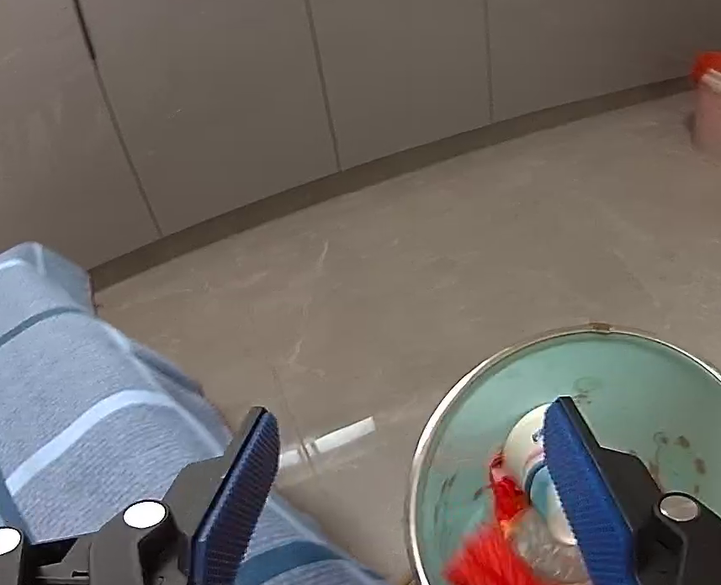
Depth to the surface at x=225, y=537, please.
0.079 meters
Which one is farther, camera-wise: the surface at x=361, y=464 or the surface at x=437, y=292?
the surface at x=437, y=292
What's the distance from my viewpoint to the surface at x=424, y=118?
1.144 meters
